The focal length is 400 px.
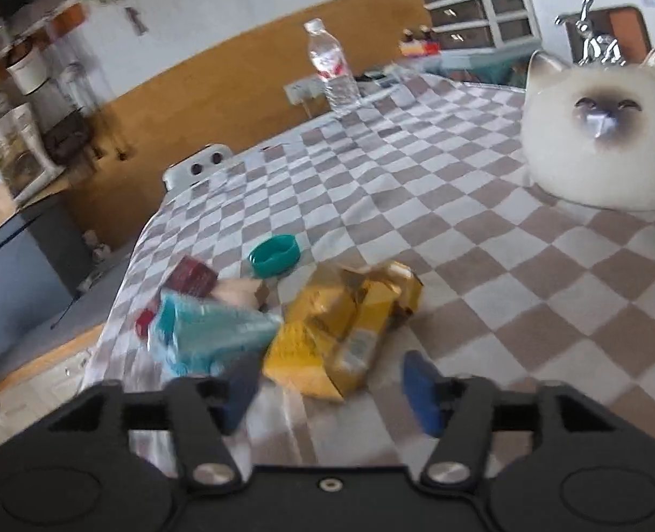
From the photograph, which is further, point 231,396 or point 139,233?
point 139,233

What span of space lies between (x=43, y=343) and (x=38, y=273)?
0.802 ft

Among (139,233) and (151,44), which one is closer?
(151,44)

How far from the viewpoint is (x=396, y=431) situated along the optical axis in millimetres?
180

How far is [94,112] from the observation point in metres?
1.262

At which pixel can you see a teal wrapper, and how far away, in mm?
[207, 333], 231 mm

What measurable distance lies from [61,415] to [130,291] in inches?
17.31

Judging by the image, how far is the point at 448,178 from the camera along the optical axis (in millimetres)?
388

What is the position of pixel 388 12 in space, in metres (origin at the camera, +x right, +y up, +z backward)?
(0.242, 1.015, -1.365)

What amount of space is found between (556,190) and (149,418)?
1.018 ft

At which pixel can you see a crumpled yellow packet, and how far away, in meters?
(342,327), 0.218 meters

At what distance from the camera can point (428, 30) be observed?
126.3 cm

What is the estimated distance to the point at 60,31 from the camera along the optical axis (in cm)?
108.4

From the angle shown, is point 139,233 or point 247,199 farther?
point 139,233

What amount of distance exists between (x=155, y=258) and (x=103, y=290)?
0.826 meters

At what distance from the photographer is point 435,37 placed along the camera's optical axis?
1208mm

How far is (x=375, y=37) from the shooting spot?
1.398 meters

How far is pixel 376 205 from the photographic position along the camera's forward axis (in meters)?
0.394

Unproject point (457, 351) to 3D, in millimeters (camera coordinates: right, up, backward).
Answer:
(70, -46, -206)
